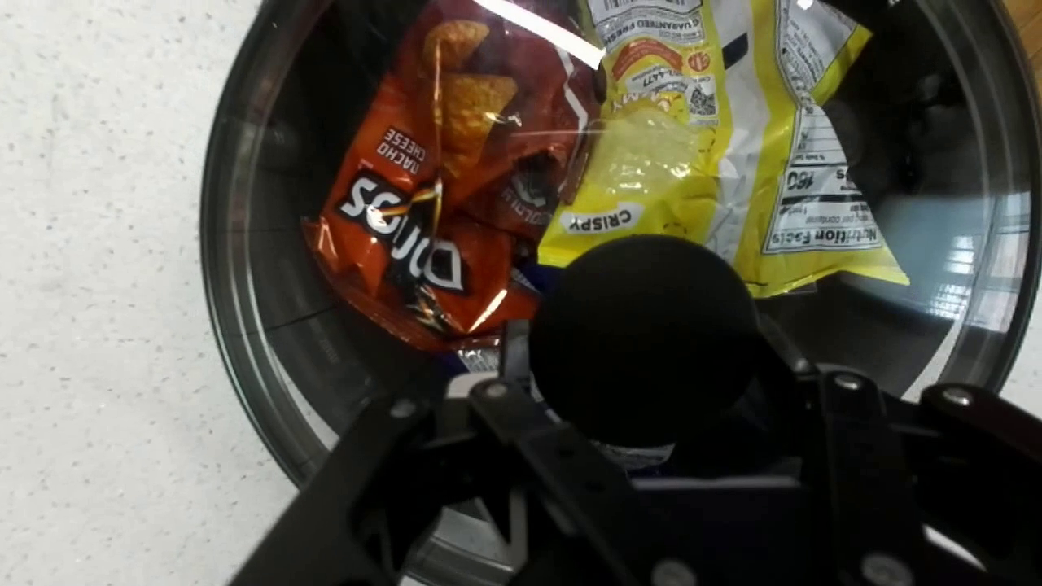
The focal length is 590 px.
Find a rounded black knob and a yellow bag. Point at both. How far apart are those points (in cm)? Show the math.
Rounded black knob: pixel (643, 342), depth ≈ 14.8 cm
Yellow bag: pixel (724, 163), depth ≈ 18.0 cm
Gap in the image plane ≈ 6.0 cm
Depth gap = 18.0 − 14.8 = 3.2 cm
Straight-line distance = √(gap in the image plane² + depth gap²) = √(6.0² + 3.2²) = 6.8 cm
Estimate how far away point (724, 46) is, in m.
0.198
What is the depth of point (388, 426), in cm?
10.8
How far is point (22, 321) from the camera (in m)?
0.277
